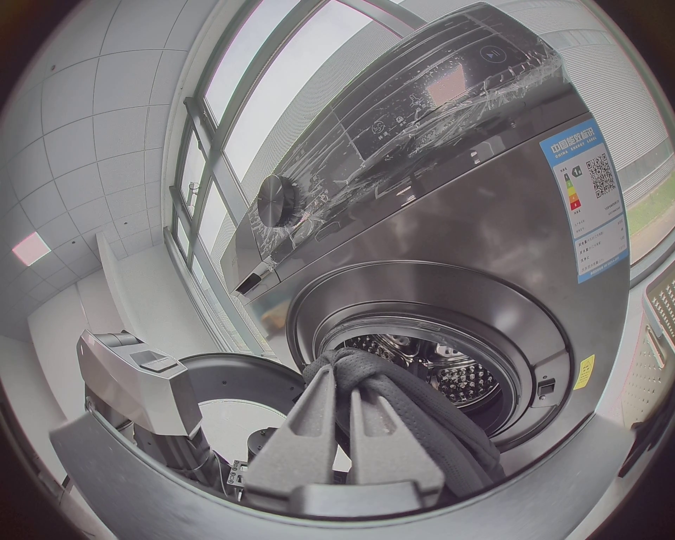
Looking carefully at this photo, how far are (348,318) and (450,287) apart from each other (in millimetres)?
132

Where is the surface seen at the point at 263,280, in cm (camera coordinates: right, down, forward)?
(-12.3, 1.8, 28.6)

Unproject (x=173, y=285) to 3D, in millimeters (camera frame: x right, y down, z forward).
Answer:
(-3200, 311, 2804)

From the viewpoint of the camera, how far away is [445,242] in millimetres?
127

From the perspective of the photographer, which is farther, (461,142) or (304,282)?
(304,282)

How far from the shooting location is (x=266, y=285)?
28.6cm

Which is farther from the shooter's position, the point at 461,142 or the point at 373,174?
the point at 373,174

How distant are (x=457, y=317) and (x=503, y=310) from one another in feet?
0.144

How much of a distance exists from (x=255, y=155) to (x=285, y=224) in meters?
1.280

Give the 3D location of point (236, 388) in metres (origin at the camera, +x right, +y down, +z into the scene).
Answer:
(-0.185, 0.216, 0.270)

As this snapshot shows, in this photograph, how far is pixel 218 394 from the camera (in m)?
0.253

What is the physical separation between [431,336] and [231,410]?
35.5cm

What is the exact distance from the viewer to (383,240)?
6.08 inches

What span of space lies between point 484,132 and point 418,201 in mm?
69

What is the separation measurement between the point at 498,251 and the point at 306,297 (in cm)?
22.4

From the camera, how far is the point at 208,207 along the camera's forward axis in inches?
68.00

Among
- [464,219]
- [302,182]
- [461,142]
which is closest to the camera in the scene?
[461,142]

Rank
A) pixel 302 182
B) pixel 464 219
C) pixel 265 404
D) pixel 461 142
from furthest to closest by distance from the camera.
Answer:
pixel 265 404 → pixel 302 182 → pixel 464 219 → pixel 461 142

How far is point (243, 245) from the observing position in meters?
0.281

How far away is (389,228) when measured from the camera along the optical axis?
0.481 ft

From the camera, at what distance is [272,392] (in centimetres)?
29.6

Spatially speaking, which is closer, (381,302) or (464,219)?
(464,219)

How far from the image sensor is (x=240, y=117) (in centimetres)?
102.9
